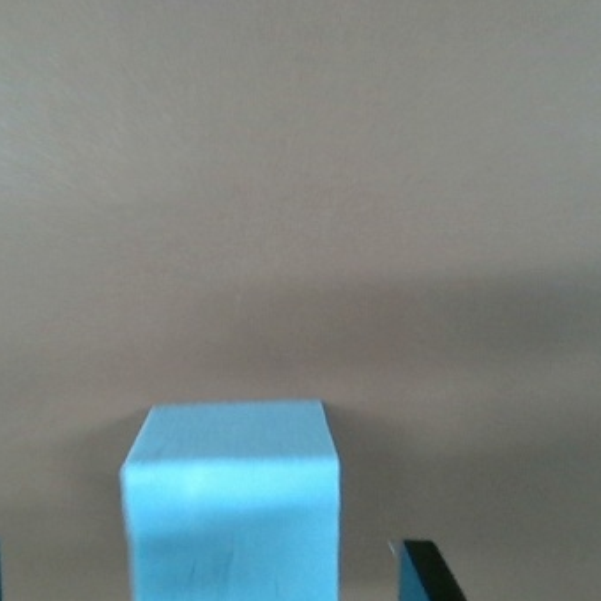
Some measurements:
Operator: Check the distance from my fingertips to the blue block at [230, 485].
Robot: approximately 18 mm
